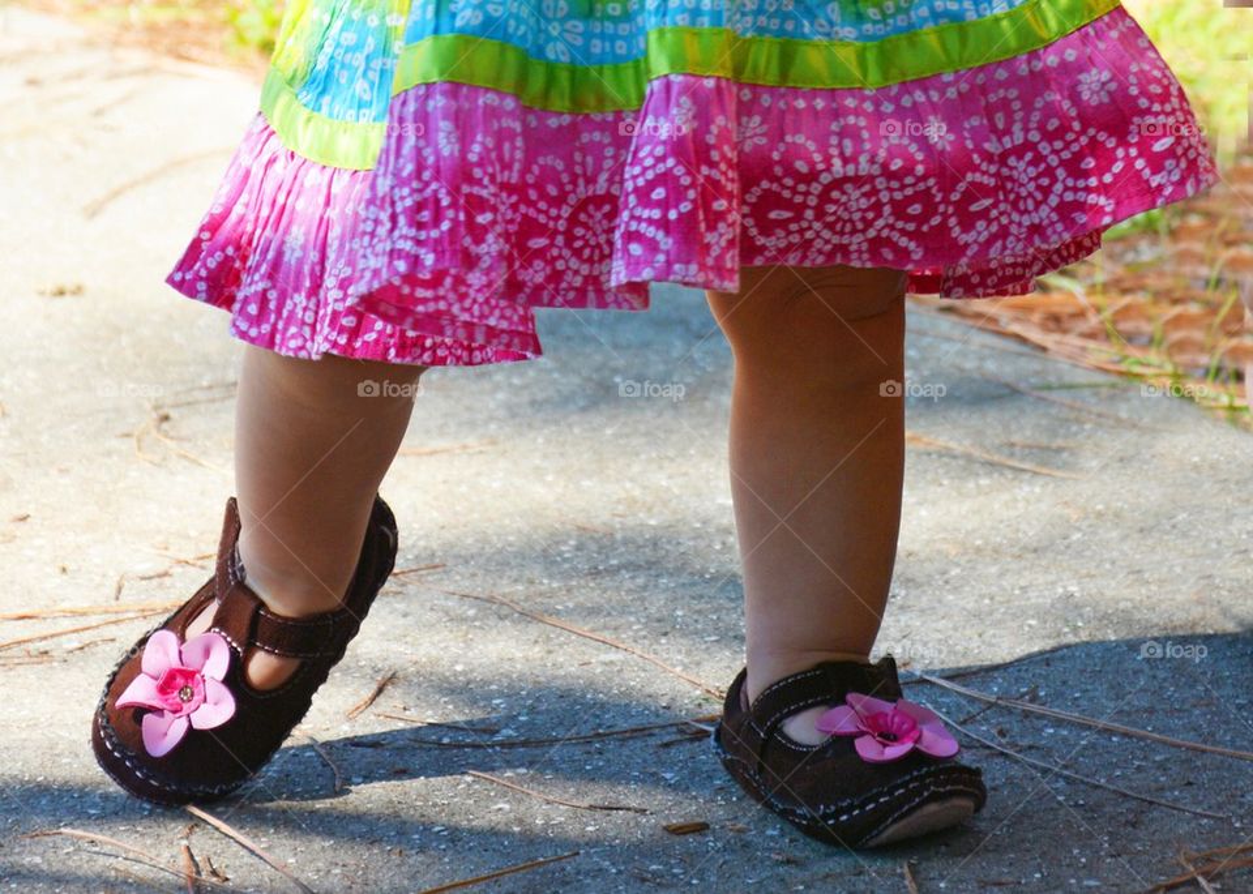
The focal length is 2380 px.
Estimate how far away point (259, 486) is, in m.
0.73
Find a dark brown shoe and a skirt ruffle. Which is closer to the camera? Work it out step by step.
Dark brown shoe: at (206, 685), depth ~ 74.2 cm
Skirt ruffle: at (692, 197), depth ~ 63.9 cm
Compare the depths: 63.9 < 74.2
Closer to the camera: skirt ruffle
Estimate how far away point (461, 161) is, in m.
0.64
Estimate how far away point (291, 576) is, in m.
0.74
